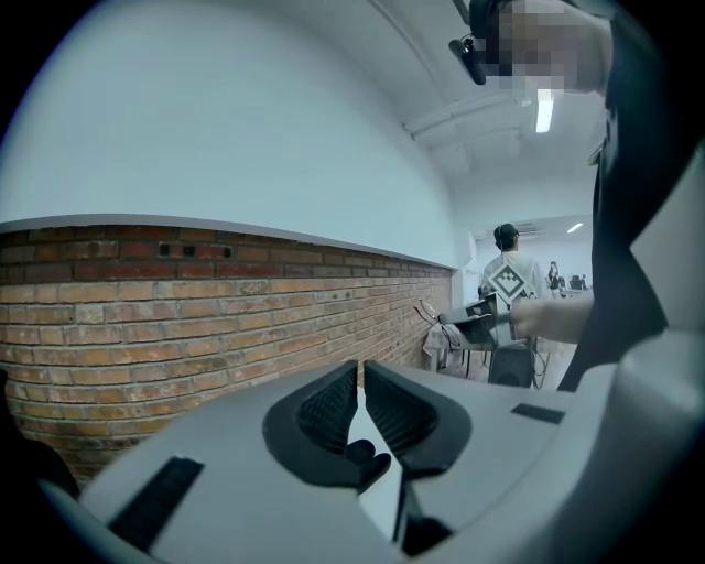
Which of the two, pixel x=463, y=171 or pixel x=307, y=382, is further from the camera? Return JSON.
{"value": "pixel x=463, y=171"}
Is the camera closer to pixel x=338, y=152 than to pixel x=223, y=237? Return JSON.
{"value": false}
Relative to the camera, is pixel x=491, y=185 farther off than pixel x=335, y=161? Return JSON.
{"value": true}
